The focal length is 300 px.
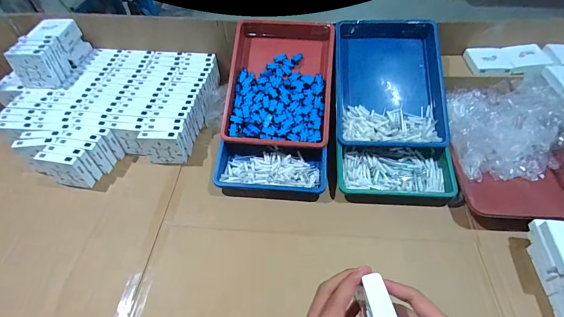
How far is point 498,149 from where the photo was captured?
2.137ft

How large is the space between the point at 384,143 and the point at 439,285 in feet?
0.96

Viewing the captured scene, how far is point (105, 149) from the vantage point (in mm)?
671

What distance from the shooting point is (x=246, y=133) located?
2.191 feet

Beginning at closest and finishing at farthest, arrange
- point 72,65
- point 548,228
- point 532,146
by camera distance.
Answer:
point 548,228, point 532,146, point 72,65

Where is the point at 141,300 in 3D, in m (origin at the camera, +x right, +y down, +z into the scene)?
(-0.242, 0.244, 0.520)

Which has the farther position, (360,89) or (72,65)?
(72,65)

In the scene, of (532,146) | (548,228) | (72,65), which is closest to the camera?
(548,228)

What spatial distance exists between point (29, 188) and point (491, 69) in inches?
42.89

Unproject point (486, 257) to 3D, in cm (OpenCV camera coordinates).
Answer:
(37.6, 18.3, 55.4)

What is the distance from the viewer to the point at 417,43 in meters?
0.73

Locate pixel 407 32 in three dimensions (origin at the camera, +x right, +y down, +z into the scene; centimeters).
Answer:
(30.7, -30.7, 73.4)

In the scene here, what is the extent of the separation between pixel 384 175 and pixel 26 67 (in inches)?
34.59

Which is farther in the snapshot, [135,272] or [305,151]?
[305,151]

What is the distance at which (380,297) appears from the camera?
0.29 metres

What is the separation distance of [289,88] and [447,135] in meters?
0.36

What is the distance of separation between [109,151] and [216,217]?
30.0 cm

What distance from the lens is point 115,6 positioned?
7.056ft

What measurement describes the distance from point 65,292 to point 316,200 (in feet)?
1.60

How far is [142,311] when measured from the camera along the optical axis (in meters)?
0.51

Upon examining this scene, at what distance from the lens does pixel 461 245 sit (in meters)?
0.57

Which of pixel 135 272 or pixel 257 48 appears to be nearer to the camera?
pixel 135 272

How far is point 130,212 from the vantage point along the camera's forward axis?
24.97 inches
